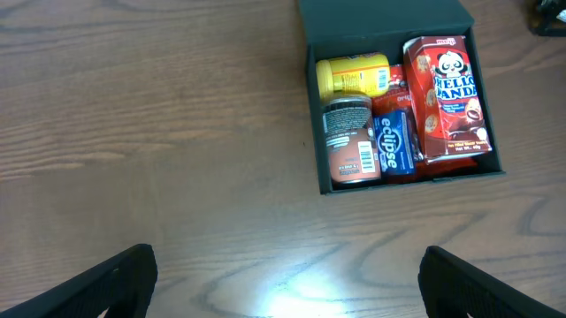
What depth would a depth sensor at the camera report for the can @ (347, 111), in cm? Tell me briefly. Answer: The can @ (347, 111) is at a depth of 33.9 centimeters.
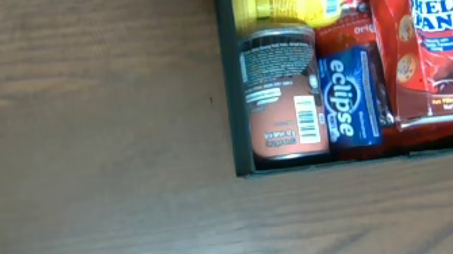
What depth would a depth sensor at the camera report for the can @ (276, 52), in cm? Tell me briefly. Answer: The can @ (276, 52) is at a depth of 33.9 centimeters.
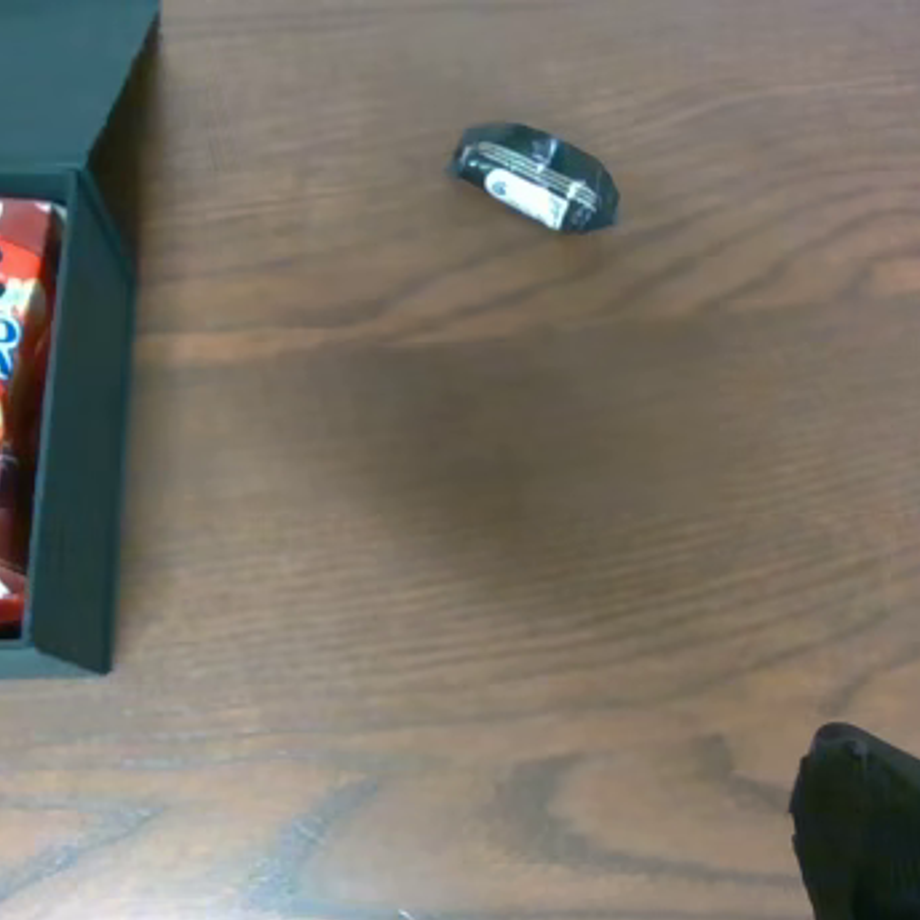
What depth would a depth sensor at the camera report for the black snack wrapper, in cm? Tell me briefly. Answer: The black snack wrapper is at a depth of 39.5 centimeters.
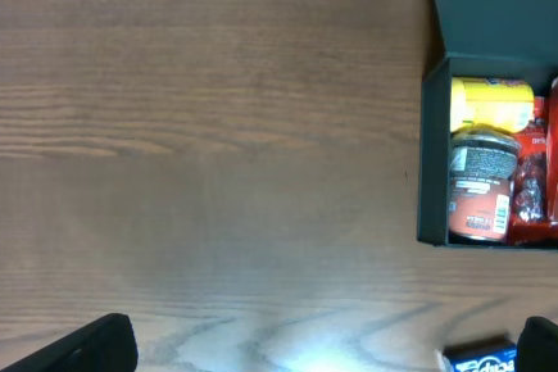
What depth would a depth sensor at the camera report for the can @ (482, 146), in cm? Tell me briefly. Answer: The can @ (482, 146) is at a depth of 40.5 centimeters.
